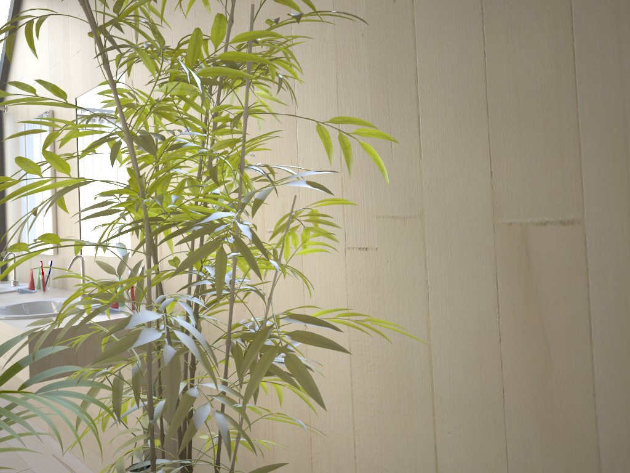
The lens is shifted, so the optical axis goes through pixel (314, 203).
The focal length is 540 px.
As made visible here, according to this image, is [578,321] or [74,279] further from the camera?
[74,279]

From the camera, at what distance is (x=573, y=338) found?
103cm

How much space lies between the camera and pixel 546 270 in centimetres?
107

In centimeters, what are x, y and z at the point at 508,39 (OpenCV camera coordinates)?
(40, -34, 112)

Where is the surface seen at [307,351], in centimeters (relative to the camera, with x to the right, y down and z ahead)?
(-2, 44, 160)

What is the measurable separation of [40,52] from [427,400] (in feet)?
10.7

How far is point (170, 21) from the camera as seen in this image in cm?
219

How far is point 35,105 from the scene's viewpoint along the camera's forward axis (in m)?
3.55

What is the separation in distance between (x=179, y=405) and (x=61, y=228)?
269 cm

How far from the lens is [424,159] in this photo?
4.21 ft

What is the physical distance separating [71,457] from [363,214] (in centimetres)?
221

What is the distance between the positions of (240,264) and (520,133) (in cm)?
68

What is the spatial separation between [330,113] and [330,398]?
2.62 ft

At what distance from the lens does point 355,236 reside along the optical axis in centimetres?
145

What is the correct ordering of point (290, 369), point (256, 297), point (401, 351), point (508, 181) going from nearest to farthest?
point (290, 369) → point (508, 181) → point (401, 351) → point (256, 297)

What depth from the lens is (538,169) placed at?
42.5 inches

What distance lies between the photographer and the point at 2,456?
274cm

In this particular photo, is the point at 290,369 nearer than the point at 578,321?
Yes

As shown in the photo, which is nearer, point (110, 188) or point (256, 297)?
point (256, 297)

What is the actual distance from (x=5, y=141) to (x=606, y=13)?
426cm

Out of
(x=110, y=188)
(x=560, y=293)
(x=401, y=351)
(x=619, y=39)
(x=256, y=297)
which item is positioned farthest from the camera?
(x=110, y=188)

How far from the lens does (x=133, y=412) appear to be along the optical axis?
218cm

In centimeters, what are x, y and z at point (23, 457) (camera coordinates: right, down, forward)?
(-145, 126, 271)
